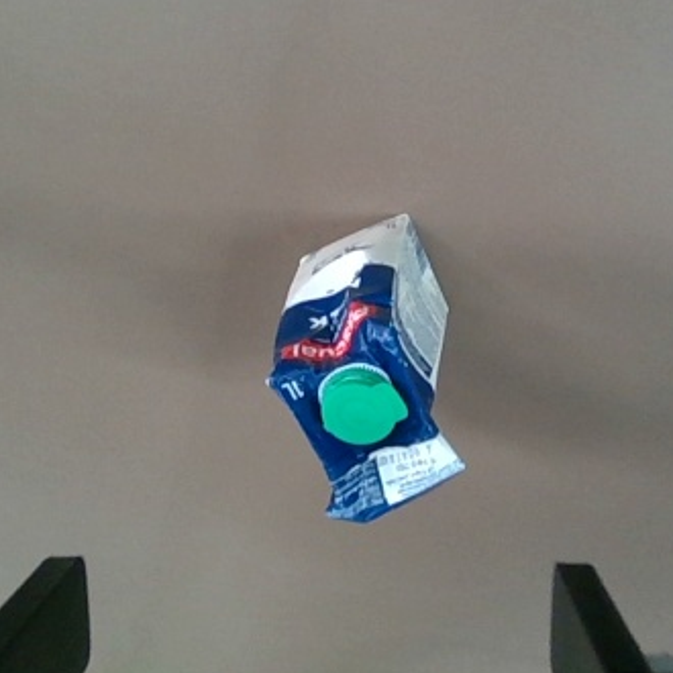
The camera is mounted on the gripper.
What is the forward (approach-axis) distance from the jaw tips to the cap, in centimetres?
15.2 cm
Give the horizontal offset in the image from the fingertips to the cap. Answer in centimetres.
right: 0.6 cm
